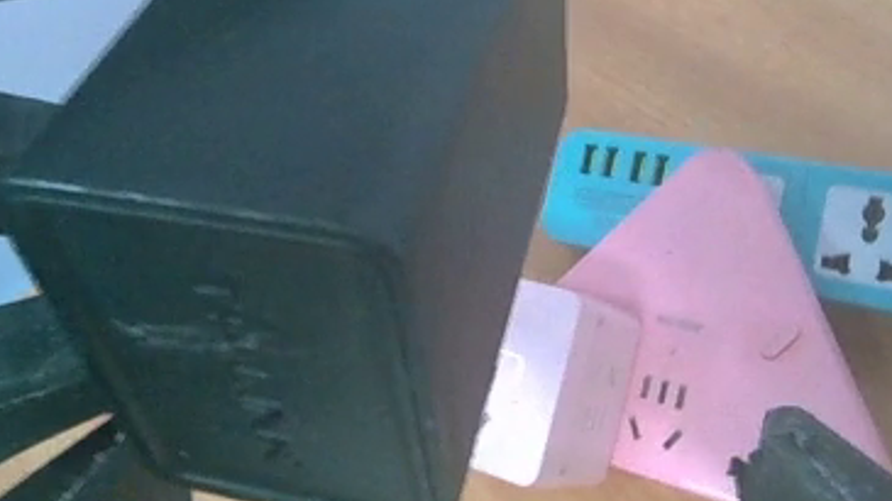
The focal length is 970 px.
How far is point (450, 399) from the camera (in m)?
0.066
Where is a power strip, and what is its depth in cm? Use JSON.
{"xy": [885, 238], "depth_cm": 33.6}
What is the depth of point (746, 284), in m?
0.320
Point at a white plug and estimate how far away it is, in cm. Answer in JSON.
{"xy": [570, 348], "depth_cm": 28.4}
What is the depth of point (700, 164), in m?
0.341
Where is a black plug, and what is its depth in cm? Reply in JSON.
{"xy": [270, 213], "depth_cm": 5.2}
